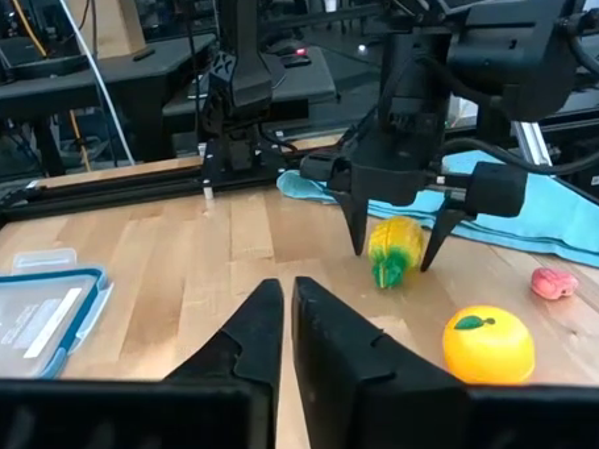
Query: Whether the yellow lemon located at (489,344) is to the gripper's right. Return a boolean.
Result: True
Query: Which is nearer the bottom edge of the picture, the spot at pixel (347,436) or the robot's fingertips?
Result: The spot at pixel (347,436) is closer to the bottom edge than the robot's fingertips.
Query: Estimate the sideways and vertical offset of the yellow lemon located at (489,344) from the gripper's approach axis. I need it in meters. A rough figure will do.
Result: The sideways and vertical offset from the gripper's axis to the yellow lemon located at (489,344) is 0.13 m to the right and 0.10 m down.
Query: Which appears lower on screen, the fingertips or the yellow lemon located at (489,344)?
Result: The yellow lemon located at (489,344) is lower in the image.
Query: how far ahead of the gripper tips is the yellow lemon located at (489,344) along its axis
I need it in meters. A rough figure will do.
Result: The forward distance from the fingertips along the tool axis to the yellow lemon located at (489,344) is 0.12 m.
